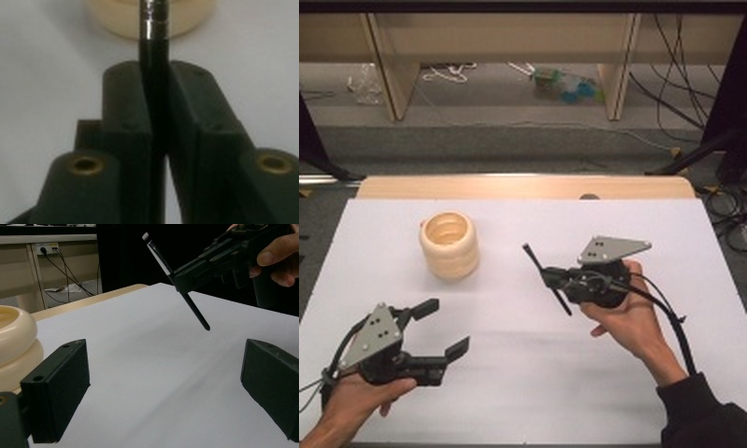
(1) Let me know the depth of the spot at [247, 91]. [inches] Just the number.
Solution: 11.1
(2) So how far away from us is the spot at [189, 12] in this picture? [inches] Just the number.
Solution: 11.6
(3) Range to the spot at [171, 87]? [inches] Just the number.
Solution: 3.5
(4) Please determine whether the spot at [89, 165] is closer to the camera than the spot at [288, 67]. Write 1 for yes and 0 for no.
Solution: 1
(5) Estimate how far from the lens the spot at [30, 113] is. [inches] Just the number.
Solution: 10.6
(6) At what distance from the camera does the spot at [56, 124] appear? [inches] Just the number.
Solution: 10.4
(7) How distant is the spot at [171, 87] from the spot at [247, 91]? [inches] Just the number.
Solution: 8.0
